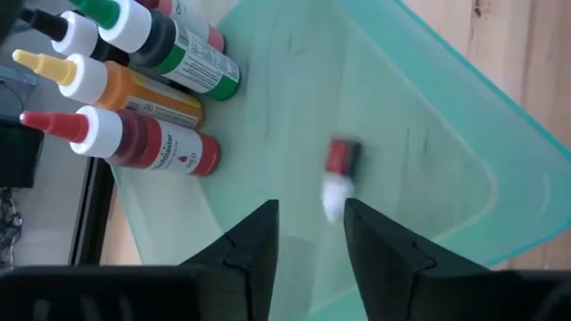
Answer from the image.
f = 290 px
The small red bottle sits 79 mm from the gripper's fingertips.
